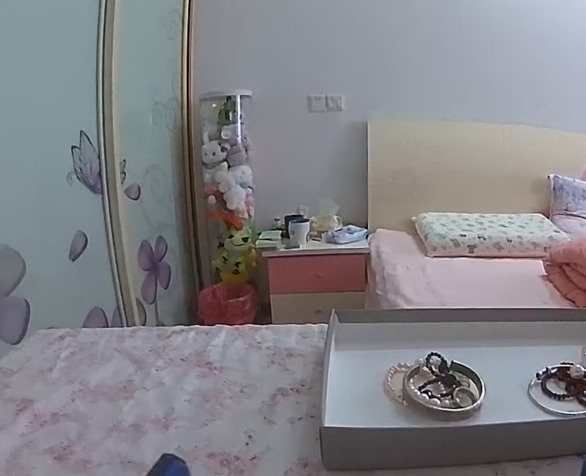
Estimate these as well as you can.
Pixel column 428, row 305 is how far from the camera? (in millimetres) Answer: Pixel column 428, row 305 sits about 1376 mm away.
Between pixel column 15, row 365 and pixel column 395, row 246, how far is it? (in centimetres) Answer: Best guess: 172.4 cm.
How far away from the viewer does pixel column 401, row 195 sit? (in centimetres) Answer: Looks like 225.1 cm.
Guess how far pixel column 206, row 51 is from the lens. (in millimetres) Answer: Roughly 2280 mm from the viewpoint.
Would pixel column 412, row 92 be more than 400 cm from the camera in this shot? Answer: no
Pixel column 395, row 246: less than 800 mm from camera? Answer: no
